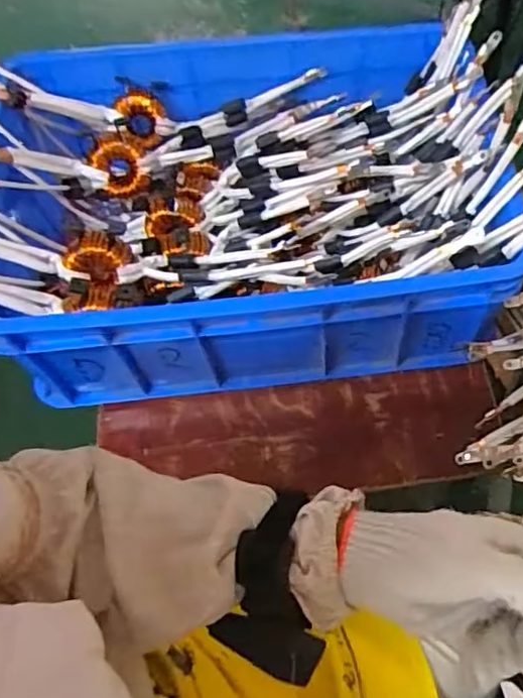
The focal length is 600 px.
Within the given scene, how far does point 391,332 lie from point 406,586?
0.448m

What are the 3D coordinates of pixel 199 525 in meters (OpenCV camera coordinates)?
(-0.037, 0.109, 0.372)

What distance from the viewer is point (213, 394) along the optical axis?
0.795 metres

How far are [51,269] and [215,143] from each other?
11.25 inches

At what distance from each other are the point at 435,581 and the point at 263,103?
0.756 m

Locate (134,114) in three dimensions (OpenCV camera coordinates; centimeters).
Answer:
(-16.5, -31.4, 86.5)

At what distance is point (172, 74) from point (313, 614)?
763 mm

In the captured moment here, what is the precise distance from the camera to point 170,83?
0.881m

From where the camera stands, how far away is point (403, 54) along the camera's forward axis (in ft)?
2.754

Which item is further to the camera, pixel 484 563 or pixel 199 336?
pixel 199 336

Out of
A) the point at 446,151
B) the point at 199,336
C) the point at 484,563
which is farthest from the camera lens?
the point at 446,151

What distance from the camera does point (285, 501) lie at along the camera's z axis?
0.373m

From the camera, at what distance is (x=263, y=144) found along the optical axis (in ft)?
2.796

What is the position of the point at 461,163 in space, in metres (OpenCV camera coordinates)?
(0.239, -0.219, 0.703)

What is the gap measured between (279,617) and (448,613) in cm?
10.4

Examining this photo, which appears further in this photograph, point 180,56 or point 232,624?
point 180,56

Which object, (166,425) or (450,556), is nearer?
(450,556)

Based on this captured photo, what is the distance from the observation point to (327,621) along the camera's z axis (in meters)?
0.348

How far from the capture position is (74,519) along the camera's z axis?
37.0 centimetres

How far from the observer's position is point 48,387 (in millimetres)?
802

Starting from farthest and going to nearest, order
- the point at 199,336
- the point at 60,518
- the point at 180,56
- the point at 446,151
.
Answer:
the point at 180,56
the point at 446,151
the point at 199,336
the point at 60,518

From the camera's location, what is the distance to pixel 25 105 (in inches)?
32.17
